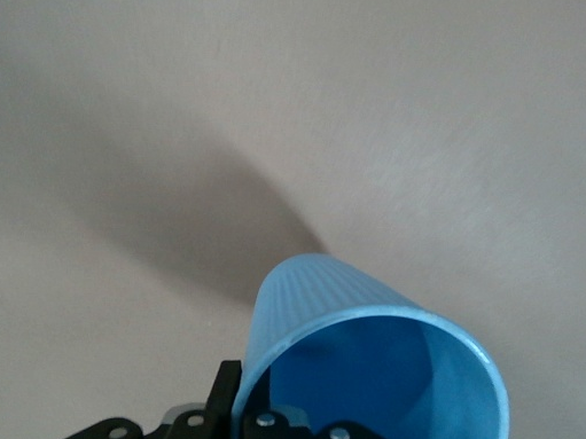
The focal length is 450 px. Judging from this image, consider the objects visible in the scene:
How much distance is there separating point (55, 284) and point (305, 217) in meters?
0.139

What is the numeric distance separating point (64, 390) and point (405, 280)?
205mm

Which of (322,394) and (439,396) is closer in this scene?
(439,396)

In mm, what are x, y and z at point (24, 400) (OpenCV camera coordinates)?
(-157, 106, 246)

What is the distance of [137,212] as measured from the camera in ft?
0.744

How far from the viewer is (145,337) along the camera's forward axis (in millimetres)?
241

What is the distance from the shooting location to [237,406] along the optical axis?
0.120 m

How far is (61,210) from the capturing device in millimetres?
224

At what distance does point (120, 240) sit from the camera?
228 mm

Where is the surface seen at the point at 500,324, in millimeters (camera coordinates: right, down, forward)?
(119, 61, 258)

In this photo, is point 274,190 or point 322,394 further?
point 274,190

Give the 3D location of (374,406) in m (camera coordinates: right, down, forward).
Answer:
(0.034, 0.078, 0.183)

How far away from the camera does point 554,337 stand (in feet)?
0.859

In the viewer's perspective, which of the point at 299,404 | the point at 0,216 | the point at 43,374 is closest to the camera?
the point at 299,404

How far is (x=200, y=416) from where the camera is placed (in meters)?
0.117

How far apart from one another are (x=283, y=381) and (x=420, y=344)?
6.7 centimetres

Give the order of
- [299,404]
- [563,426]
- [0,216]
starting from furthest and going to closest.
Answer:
[563,426] > [0,216] > [299,404]

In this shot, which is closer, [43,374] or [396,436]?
[396,436]

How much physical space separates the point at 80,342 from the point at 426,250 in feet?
0.646

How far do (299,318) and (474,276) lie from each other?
162mm

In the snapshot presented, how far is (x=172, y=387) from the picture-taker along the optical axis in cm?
25.2

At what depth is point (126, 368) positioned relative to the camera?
245mm

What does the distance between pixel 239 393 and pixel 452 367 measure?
0.080 metres
